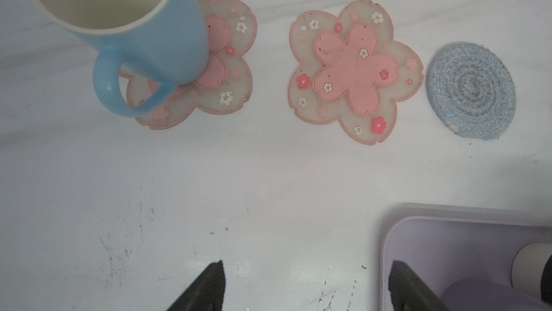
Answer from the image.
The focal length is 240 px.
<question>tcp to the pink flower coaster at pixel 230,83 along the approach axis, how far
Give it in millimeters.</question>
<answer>Something like 180 millimetres.</answer>
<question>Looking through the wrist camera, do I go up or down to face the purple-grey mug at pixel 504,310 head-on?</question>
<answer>Down from the camera's view.</answer>
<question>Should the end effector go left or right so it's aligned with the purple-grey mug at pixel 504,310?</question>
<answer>Right, that's it.</answer>
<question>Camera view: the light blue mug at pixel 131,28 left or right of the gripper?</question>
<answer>Should be left.</answer>
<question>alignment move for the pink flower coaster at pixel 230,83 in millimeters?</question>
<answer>80 millimetres left and 29 millimetres up.</answer>
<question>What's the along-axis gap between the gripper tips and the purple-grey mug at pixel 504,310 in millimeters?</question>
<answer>Something like 43 millimetres.</answer>
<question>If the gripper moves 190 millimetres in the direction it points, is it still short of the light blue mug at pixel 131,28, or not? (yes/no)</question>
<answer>No.</answer>
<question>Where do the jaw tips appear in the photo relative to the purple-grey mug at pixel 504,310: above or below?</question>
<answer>In the photo, the jaw tips are above the purple-grey mug at pixel 504,310.</answer>
